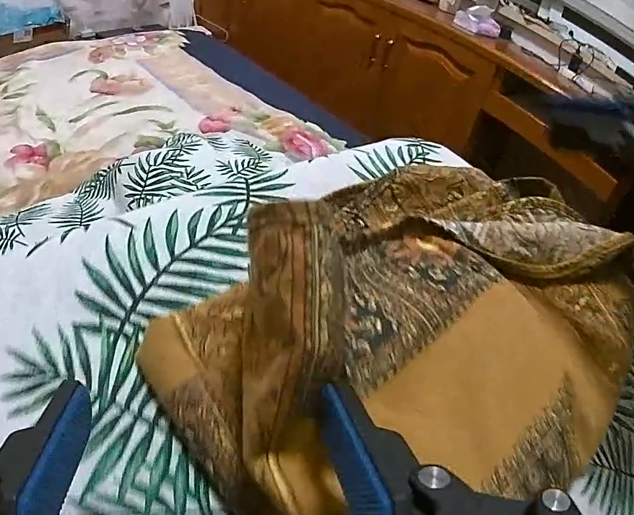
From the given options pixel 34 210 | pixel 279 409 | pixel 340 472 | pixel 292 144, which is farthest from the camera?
pixel 292 144

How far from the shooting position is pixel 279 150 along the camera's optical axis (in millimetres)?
827

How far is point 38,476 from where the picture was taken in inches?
2.61

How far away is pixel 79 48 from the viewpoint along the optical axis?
3.340 feet

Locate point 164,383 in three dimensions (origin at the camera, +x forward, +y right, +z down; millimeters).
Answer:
(158, -56, 48)

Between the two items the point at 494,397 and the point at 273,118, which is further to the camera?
the point at 273,118

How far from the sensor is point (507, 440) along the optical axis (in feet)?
0.482

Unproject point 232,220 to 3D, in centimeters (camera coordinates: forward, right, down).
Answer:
(24.8, -4.7, -2.1)

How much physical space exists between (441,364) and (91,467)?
137mm

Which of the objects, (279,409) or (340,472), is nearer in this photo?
(340,472)

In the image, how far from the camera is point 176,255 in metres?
0.220

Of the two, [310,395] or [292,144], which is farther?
[292,144]

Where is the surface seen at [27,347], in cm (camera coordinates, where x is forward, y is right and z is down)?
(15.8, -12.1, 3.8)

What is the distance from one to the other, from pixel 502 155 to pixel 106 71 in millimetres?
1286

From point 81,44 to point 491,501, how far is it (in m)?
1.352

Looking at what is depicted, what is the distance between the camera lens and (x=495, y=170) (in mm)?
1531

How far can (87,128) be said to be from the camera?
0.745 m

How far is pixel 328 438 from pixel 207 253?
141mm

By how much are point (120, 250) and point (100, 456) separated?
10.8 cm

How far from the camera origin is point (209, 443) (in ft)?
0.480

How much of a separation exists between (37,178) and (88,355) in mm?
582

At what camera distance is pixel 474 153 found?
136.3cm

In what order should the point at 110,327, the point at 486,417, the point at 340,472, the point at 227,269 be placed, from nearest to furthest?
the point at 340,472 → the point at 486,417 → the point at 110,327 → the point at 227,269
